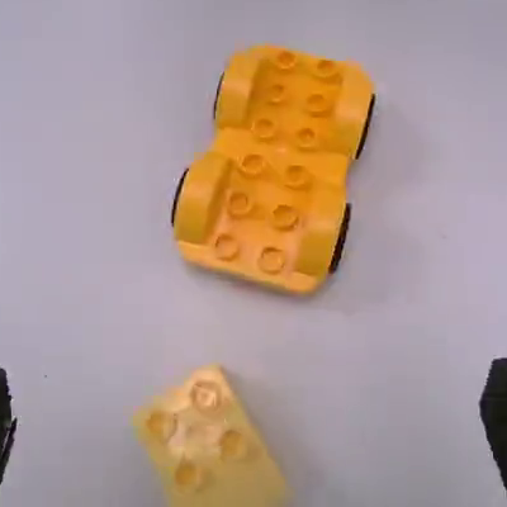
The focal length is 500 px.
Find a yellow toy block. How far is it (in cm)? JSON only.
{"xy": [260, 209], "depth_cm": 17.7}
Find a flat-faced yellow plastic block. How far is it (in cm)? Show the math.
Pixel: (209, 455)
Edges: (162, 482), (255, 429)
Size in pixels = √((255 - 162)² + (482 - 429)²) = 107 px
Real size ≈ 3.3 cm
Distance from the camera = focal length · real size / size in pixels = 500 · 3.3 / 107 = 15.4 cm
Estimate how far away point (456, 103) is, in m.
0.215
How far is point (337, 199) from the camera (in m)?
0.167
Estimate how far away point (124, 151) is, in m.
0.211
